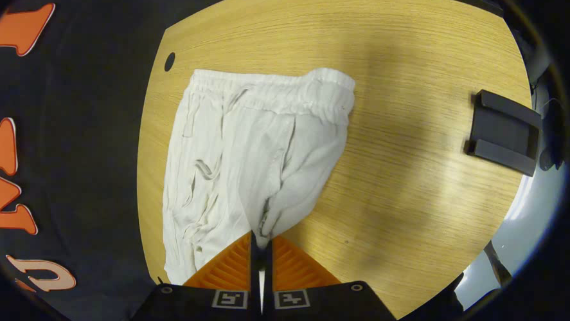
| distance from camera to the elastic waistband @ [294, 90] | 19.6 cm |
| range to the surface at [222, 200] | 25.8 cm |
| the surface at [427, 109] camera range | 14.3 cm |
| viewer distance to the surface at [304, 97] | 18.8 cm |
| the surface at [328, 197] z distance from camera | 20.1 cm |
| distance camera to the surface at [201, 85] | 28.4 cm |
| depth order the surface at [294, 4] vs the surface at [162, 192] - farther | the surface at [162, 192] |
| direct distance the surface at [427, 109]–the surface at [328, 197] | 13.4 cm |
